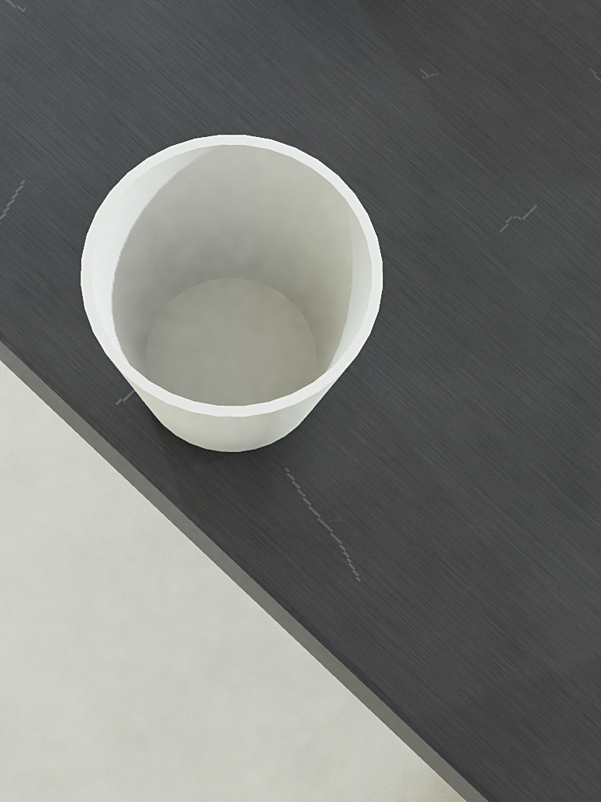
How far off is the cup seen at (232, 286) from whoever took this picture? I need it in cm. Round it.
67
Next: the spot at pixel (425, 102) or the spot at pixel (177, 655), which is closer to the camera?
spot at pixel (425, 102)
What's the camera depth reading for the spot at pixel (228, 400)? I need it in cm. Round it.
66
